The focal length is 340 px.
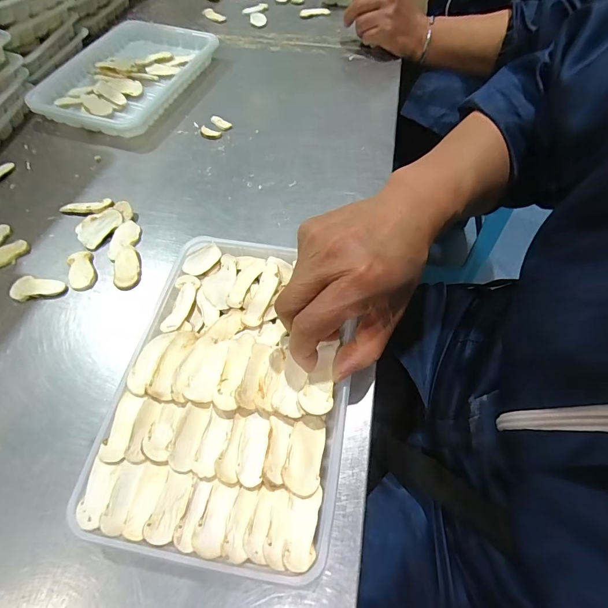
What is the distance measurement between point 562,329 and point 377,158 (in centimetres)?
29.4

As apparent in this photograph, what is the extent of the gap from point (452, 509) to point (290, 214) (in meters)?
0.309

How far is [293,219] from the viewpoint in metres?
0.359

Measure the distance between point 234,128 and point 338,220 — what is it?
0.294m

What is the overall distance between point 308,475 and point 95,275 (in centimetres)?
26.1

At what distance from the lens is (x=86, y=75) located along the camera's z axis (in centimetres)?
48.4

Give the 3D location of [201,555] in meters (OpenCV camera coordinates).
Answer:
(-0.057, 0.142, 0.194)

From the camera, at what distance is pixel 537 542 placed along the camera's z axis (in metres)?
0.175

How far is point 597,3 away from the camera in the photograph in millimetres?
231

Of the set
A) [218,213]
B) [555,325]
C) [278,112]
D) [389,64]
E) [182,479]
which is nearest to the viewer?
[555,325]

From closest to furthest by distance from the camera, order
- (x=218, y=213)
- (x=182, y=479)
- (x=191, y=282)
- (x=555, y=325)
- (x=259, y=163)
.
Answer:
(x=555, y=325) < (x=182, y=479) < (x=191, y=282) < (x=218, y=213) < (x=259, y=163)

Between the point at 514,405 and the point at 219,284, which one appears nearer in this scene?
the point at 514,405

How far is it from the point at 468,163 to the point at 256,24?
543mm

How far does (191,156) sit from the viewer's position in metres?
0.416

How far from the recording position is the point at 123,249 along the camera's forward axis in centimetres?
33.1

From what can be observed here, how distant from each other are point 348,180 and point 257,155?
0.113m

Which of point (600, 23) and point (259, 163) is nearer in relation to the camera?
point (600, 23)

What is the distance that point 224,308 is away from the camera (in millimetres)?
286

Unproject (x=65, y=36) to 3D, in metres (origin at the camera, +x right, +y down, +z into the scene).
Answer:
(-0.359, -0.401, 0.516)

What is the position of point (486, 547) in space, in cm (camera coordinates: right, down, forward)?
(13.7, 18.3, 25.8)

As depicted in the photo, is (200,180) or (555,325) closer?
(555,325)

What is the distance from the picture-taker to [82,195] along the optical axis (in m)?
0.380

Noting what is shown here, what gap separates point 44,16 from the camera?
0.466m
